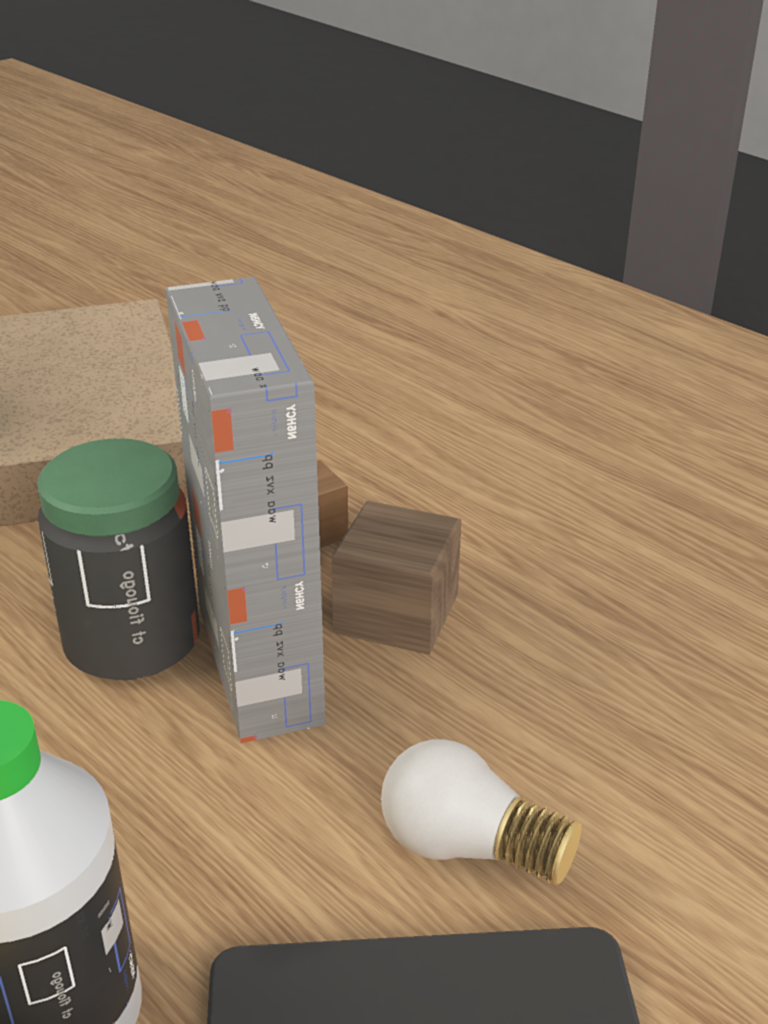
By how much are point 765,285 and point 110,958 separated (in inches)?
97.84

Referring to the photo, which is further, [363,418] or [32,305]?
[32,305]

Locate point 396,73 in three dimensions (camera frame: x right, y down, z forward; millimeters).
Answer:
(41, -1423, 3979)

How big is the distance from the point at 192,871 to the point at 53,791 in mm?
130

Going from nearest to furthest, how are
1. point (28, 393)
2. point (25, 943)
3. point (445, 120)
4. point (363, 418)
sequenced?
point (25, 943) → point (28, 393) → point (363, 418) → point (445, 120)

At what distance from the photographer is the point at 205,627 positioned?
1.983ft

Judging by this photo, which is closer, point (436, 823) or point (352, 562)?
point (436, 823)

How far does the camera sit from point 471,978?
1.428 feet

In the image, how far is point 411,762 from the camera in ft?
1.553

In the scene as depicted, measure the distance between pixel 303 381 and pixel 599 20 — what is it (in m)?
3.462

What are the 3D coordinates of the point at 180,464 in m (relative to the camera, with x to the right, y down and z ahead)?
(-0.114, -0.027, 0.685)

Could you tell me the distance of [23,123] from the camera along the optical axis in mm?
1270

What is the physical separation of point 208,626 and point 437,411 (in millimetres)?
256

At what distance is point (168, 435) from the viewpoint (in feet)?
2.233

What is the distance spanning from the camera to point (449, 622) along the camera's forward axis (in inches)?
24.00

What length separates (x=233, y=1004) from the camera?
42.6 cm

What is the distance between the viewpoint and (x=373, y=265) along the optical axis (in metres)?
0.972
